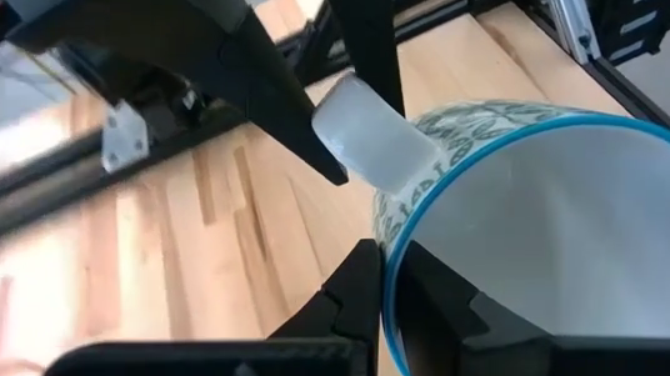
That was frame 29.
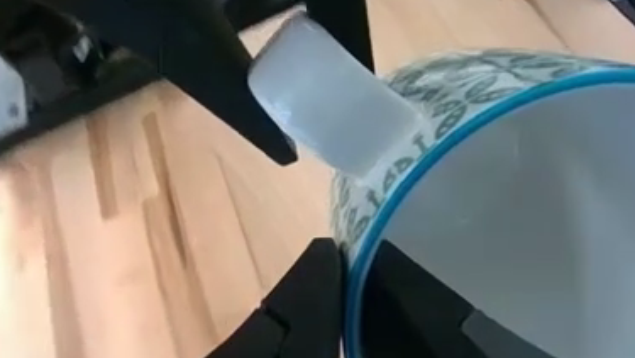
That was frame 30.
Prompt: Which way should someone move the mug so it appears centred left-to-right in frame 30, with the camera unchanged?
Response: left

